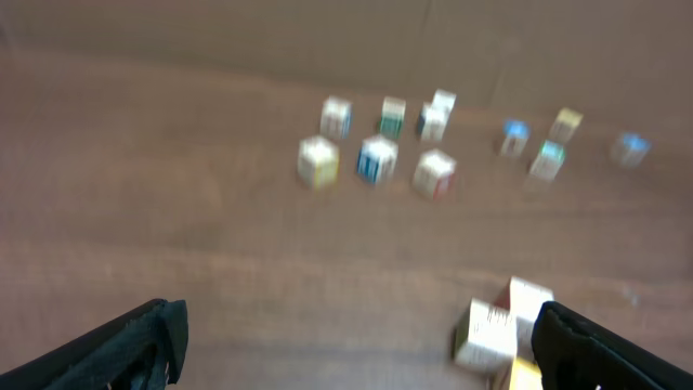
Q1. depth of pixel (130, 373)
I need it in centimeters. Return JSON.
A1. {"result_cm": 7.9}

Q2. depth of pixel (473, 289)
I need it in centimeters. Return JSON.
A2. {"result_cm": 28.7}

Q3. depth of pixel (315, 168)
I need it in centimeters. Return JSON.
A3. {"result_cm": 34.6}

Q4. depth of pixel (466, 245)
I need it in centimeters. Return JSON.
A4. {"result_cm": 32.7}

